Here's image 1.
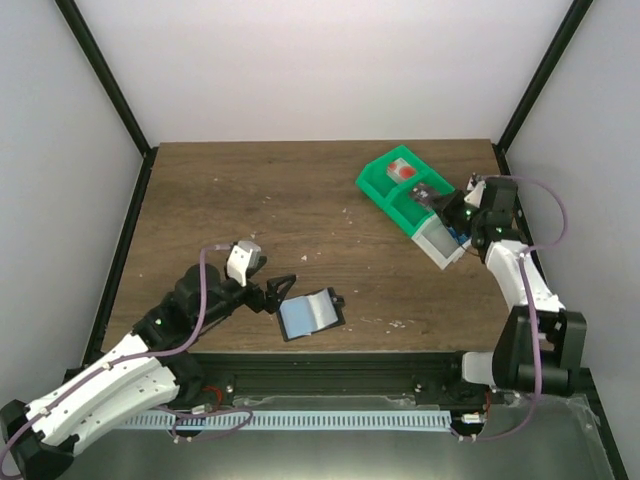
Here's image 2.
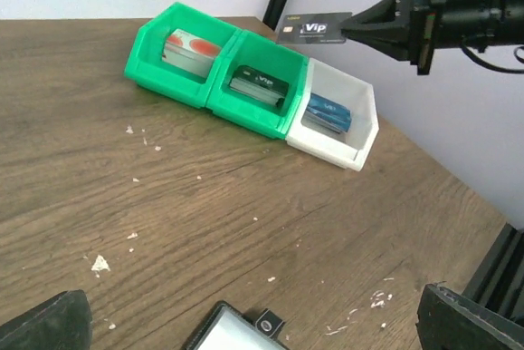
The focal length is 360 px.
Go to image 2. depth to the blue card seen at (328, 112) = 23.8 in
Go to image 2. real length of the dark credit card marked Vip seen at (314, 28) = 2.9 in
